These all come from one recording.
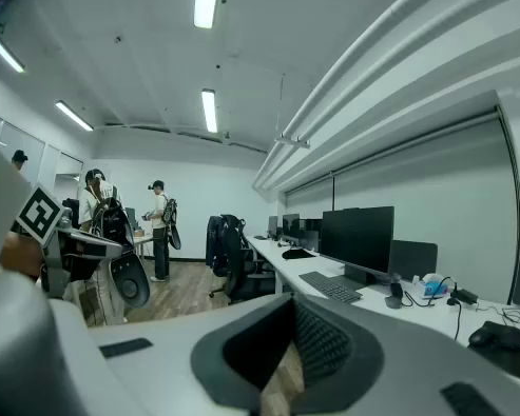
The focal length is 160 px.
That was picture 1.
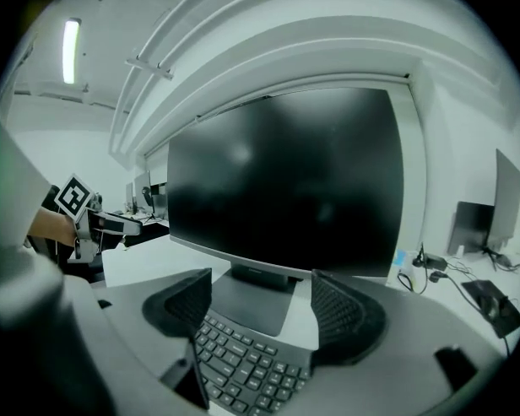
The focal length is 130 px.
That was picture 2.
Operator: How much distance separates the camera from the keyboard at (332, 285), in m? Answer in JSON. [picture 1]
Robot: {"value_m": 0.73}
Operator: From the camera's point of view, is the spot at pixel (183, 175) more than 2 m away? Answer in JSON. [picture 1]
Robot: {"value": true}
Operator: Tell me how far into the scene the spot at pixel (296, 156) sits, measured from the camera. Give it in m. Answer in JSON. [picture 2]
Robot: {"value_m": 0.19}
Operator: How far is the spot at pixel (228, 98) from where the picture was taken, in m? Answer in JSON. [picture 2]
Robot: {"value_m": 0.86}
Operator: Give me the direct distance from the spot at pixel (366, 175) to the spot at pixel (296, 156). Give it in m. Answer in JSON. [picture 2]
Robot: {"value_m": 0.11}
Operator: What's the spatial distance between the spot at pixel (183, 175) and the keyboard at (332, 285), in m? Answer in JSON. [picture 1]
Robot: {"value_m": 4.54}
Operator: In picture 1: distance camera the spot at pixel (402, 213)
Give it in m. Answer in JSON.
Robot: {"value_m": 0.94}
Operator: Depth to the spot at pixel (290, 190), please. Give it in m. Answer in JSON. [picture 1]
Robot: {"value_m": 3.55}
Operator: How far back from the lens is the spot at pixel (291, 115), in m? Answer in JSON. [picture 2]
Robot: {"value_m": 0.18}
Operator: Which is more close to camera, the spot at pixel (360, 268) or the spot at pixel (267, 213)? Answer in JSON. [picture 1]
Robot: {"value": "spot at pixel (360, 268)"}
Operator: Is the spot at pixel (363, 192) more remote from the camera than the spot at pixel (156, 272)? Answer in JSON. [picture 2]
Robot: {"value": false}
